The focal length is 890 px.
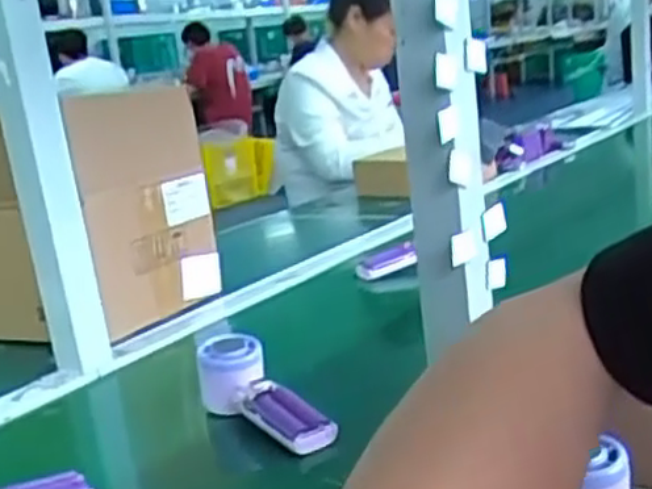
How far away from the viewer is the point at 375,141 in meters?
2.139

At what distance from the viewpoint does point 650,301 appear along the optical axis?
1.042 ft

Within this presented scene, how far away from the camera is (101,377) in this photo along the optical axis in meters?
0.916

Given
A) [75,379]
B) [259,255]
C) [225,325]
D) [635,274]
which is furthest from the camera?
[259,255]

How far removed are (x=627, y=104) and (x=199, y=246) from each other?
5.820 feet

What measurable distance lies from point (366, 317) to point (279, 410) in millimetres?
400

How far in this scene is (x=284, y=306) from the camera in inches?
44.54

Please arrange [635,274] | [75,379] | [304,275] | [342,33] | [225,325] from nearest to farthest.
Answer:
[635,274] < [75,379] < [225,325] < [304,275] < [342,33]

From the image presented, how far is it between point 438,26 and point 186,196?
22.06 inches

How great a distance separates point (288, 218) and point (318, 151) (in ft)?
1.718

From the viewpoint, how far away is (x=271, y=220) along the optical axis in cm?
161.6

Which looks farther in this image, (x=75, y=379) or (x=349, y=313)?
(x=349, y=313)

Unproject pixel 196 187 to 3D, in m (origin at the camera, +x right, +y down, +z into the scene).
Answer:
(-0.156, -0.069, 1.106)

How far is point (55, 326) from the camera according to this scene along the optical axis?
3.083 feet

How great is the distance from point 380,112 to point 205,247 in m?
1.189

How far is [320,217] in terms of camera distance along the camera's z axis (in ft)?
5.420

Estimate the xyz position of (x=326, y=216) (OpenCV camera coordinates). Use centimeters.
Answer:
(0.2, -5.2, 165.4)

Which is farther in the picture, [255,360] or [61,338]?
[61,338]

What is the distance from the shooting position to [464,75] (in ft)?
2.073

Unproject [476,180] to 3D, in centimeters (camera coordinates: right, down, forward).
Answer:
(10.6, -4.5, 62.4)

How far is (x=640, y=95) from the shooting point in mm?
2532

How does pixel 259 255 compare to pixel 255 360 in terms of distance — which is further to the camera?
pixel 259 255

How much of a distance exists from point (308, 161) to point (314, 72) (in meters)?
0.246
